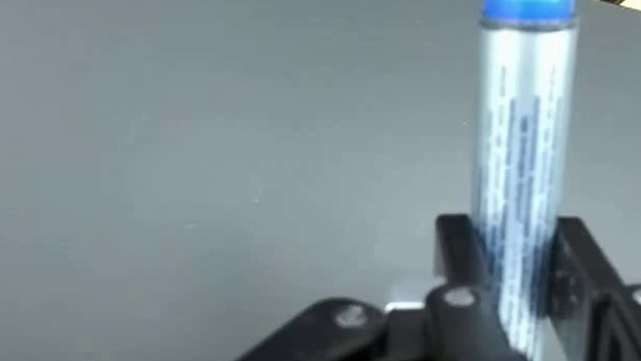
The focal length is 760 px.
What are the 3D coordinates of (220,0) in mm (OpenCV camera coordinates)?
(-53, -96, 411)

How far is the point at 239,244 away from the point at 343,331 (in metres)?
0.279

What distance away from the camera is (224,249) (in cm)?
39.1

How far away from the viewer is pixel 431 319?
0.121 meters

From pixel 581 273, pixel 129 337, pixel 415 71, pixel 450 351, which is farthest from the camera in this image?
pixel 415 71

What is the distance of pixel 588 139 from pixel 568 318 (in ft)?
0.913

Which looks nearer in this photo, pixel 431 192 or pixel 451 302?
pixel 451 302

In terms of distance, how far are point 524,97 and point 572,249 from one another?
32 mm

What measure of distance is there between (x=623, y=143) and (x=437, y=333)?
1.090ft

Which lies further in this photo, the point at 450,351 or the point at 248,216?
the point at 248,216

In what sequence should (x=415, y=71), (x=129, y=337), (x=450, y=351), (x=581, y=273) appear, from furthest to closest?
(x=415, y=71)
(x=129, y=337)
(x=581, y=273)
(x=450, y=351)

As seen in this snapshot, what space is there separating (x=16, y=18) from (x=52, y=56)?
0.090ft

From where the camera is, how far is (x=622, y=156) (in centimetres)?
40.7

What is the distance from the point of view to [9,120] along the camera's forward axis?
39.7cm

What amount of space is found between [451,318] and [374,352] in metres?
0.013

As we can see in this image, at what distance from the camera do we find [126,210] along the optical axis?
39.2 centimetres

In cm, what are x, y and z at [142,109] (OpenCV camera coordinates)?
(-9.1, -3.7, 40.0)

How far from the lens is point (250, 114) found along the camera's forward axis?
0.402 m

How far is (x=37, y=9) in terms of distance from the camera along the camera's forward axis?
40.6 cm

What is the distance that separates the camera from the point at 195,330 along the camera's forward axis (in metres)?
0.385

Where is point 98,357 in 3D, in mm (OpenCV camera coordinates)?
(-108, 87, 381)

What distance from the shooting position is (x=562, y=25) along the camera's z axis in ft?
0.459
